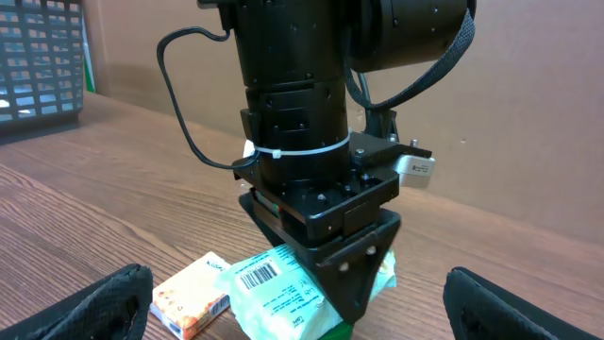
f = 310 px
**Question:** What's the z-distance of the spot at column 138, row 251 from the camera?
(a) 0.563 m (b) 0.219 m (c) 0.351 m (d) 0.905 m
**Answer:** (c)

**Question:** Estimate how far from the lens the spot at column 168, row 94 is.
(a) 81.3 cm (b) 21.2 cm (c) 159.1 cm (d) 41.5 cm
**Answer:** (a)

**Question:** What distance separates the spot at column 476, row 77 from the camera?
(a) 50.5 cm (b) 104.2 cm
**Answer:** (a)

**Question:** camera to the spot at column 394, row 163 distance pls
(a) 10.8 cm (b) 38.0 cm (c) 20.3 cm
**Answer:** (c)

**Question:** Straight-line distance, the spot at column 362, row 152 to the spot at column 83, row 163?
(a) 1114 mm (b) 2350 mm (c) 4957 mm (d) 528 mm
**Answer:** (d)

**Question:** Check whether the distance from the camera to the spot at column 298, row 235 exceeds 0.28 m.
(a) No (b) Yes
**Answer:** (a)

